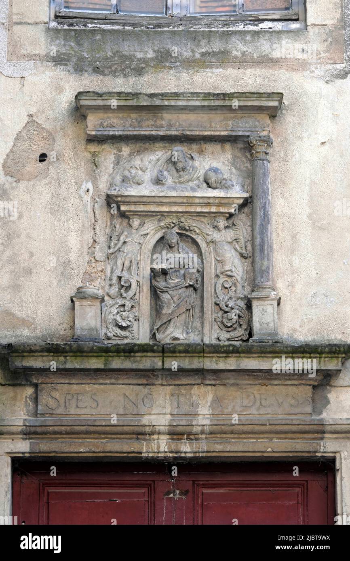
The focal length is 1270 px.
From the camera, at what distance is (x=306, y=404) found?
365 inches

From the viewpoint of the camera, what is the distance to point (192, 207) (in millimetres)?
9594

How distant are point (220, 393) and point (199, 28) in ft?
9.44

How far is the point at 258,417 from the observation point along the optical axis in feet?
30.3

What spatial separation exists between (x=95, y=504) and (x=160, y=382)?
1.03 metres

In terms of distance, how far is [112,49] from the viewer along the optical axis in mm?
9828

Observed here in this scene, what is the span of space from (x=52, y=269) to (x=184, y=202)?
1.12 m

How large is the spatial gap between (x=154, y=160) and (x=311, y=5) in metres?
1.75

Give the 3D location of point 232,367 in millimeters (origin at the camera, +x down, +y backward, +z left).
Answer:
(627, -9094, -415)

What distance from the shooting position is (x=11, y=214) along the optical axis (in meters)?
9.60

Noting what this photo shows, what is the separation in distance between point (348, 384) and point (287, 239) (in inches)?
46.6

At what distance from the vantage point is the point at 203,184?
31.7 feet

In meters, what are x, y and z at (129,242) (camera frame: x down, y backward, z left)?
(-0.29, -9.58, 0.34)

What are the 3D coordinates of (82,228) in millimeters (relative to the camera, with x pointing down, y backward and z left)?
(-396, -9602, 702)

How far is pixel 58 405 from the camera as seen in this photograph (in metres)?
9.23

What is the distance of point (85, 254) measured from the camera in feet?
31.3

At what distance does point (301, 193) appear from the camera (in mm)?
9688

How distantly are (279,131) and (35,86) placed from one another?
191 cm
